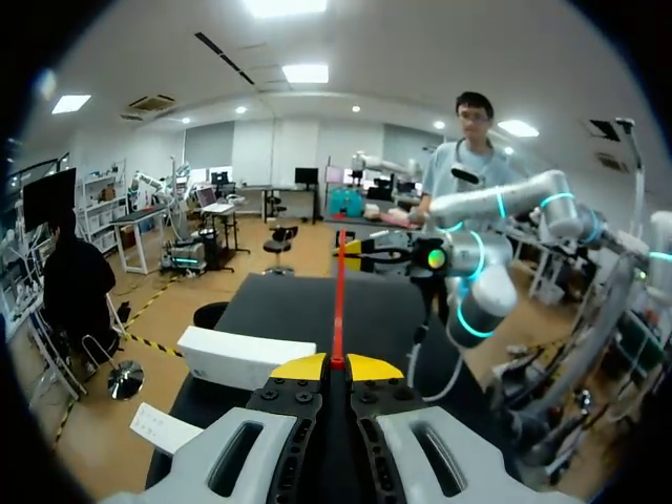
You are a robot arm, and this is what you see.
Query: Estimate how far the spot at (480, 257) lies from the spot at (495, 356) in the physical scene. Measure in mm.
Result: 1683 millimeters
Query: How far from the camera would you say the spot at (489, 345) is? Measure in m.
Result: 1.554 meters
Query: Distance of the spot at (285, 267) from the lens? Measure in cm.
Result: 266.6 centimeters
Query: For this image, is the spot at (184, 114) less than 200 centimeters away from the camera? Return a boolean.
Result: False
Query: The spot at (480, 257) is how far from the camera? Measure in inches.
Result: 15.1 inches
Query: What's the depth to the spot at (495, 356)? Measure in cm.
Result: 142.5 centimeters
